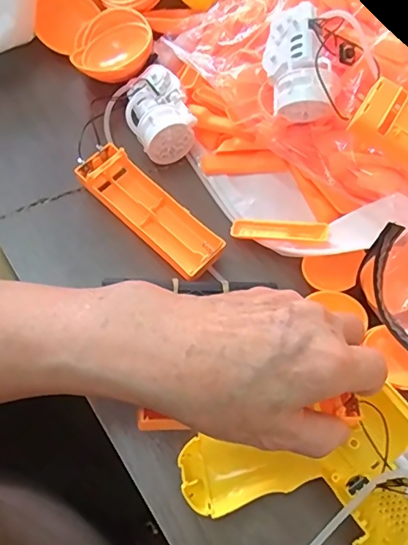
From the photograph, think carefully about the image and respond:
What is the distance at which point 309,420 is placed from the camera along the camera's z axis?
21.1 cm

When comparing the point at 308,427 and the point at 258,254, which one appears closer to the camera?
the point at 308,427

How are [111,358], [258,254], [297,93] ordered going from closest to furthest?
[111,358], [297,93], [258,254]

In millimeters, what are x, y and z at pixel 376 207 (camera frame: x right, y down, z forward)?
(107, -40, 306)

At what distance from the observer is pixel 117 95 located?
356mm

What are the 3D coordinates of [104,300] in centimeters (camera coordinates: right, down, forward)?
(-4.3, 1.2, 20.9)

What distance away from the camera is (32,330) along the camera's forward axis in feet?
0.663

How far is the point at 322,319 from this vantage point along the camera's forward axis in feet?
0.681

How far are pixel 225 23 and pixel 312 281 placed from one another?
19.7 centimetres

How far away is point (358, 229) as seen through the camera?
31.3 cm

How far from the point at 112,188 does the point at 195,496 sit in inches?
8.11

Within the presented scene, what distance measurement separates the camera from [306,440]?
0.211 m

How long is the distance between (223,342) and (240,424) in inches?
1.35

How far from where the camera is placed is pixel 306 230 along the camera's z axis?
1.057 feet

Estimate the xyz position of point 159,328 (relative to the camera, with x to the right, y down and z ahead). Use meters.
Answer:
(-0.018, 0.023, 0.199)

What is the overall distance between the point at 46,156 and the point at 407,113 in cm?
23.7

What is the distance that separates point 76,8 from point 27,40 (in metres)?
0.054

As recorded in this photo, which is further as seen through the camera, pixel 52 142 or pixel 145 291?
pixel 52 142

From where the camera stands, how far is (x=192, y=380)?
0.191m

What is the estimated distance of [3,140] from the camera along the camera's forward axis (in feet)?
1.148

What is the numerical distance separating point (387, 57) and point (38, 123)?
24.1 cm

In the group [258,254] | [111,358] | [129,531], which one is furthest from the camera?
[129,531]

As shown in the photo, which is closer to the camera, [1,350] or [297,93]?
[1,350]
